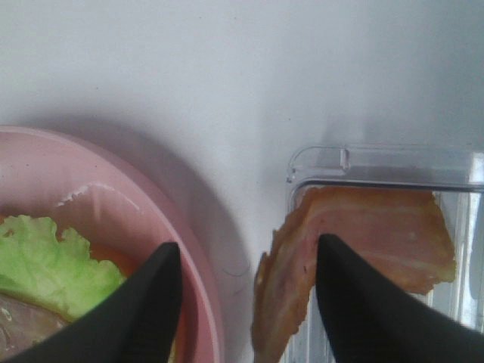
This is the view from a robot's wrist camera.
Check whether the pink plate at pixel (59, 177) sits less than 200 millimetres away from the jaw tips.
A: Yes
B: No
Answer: A
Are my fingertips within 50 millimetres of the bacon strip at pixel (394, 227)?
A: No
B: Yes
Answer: A
